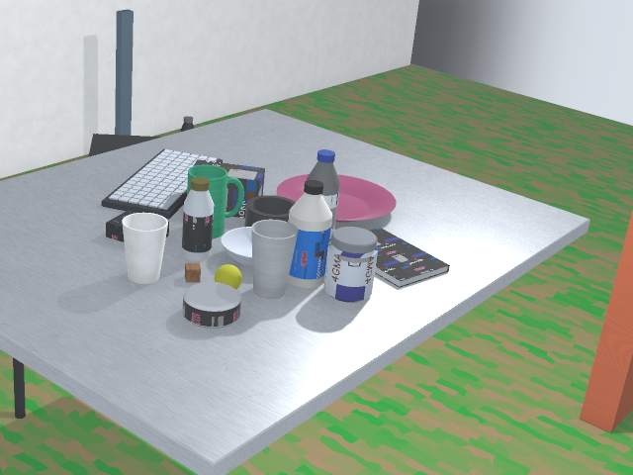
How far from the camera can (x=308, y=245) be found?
1.512m

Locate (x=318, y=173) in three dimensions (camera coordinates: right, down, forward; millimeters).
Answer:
(4, -108, 1636)

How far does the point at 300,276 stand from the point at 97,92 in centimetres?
313.8

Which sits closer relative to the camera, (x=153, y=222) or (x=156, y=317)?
(x=156, y=317)

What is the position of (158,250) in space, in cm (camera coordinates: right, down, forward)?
(-24.1, 2.0, 148.4)

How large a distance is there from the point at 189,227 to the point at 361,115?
157.16 inches

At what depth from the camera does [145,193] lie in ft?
5.844

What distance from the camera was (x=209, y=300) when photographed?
1.403m

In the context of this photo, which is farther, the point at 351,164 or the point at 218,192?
the point at 351,164

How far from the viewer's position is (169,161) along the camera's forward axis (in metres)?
1.939

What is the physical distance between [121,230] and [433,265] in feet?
1.728

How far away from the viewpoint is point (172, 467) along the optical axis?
2.531 m

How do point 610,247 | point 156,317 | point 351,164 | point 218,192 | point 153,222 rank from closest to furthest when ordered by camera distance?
1. point 156,317
2. point 153,222
3. point 218,192
4. point 351,164
5. point 610,247

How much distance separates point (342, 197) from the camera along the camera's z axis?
1.893m

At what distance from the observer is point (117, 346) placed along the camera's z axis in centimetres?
133.1

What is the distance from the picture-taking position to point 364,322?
146.2cm

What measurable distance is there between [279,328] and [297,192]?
1.665 ft

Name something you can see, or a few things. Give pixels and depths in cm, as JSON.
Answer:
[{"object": "keyboard", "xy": [156, 185], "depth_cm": 182.6}, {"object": "bottle", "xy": [198, 221], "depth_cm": 156.1}]
